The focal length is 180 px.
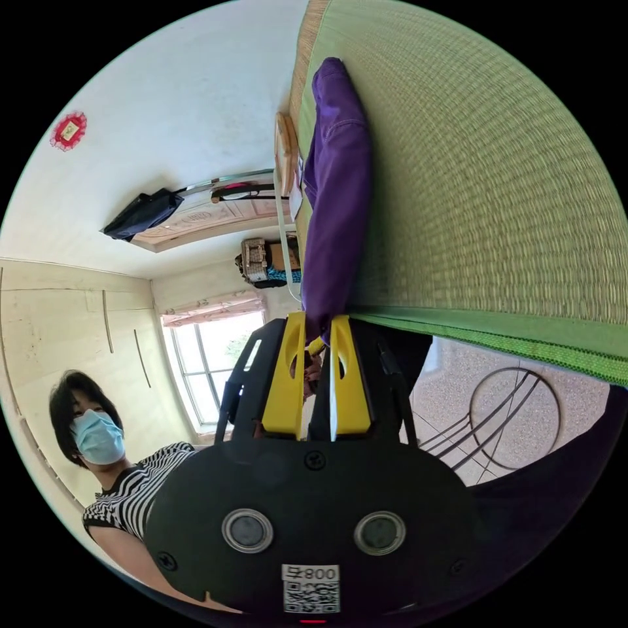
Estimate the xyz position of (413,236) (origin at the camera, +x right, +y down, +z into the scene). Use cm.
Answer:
(11.4, -10.1, 19.0)

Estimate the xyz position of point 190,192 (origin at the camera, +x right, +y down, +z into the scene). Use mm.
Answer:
(-1100, -1106, 1130)

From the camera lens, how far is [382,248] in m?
0.261

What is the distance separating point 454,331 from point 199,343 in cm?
459.8

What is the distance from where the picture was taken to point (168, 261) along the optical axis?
258.1 centimetres

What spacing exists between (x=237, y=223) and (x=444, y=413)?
3041mm

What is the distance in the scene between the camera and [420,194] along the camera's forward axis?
0.523ft

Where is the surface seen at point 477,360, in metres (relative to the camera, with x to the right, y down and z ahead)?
(0.764, 0.188, 0.672)

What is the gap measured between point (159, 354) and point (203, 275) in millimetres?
2089

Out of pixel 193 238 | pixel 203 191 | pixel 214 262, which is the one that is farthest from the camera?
pixel 214 262

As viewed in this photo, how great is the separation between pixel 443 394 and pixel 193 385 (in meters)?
5.080

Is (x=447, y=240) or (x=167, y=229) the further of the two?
(x=167, y=229)

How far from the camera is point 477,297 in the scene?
0.398 ft

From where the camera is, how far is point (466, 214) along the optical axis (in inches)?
4.39

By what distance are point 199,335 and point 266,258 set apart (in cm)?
247.8

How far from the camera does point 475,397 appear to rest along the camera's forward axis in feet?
2.221

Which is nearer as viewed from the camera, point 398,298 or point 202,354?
point 398,298

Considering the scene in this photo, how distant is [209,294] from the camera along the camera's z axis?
343.1cm

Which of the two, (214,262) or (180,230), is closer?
(180,230)

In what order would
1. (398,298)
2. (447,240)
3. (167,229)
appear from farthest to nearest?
(167,229), (398,298), (447,240)

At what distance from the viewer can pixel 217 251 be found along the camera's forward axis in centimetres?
287.6

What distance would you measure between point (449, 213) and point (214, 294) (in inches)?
159.52

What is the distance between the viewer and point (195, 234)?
2155 millimetres
